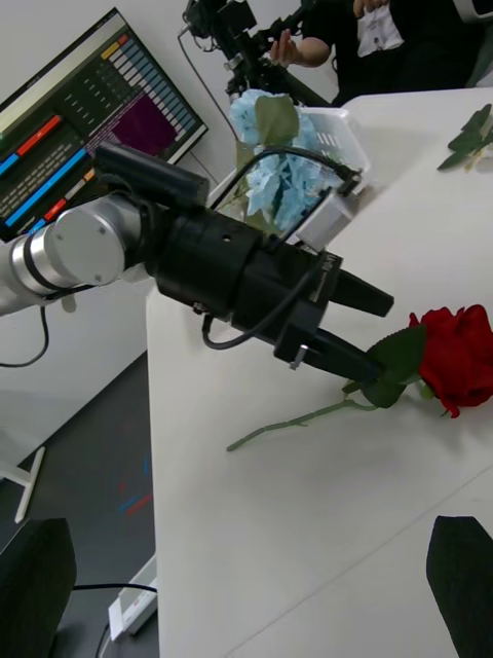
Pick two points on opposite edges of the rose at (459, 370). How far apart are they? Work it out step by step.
Actual size ~ 8.1 cm
Edge pixels: (447, 309), (466, 406)
Size in pixels = sqrt((466 - 447)**2 + (406 - 309)**2) = 99 px
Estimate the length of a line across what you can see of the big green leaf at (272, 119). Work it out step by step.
Actual size ~ 7.0 cm
Edge pixels: (256, 121), (298, 118)
Size in pixels = sqrt((298 - 256)**2 + (121 - 118)**2) = 42 px
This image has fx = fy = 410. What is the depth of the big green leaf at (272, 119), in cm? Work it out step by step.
Depth = focal length * actual size / size in pixels = 410 * 7.0 / 42 = 68.3 cm
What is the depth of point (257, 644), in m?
0.315
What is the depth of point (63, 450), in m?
2.731
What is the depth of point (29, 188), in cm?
169.0
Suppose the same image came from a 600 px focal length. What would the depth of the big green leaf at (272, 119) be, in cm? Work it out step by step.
Depth = focal length * actual size / size in pixels = 600 * 7.0 / 42 = 100.0 cm
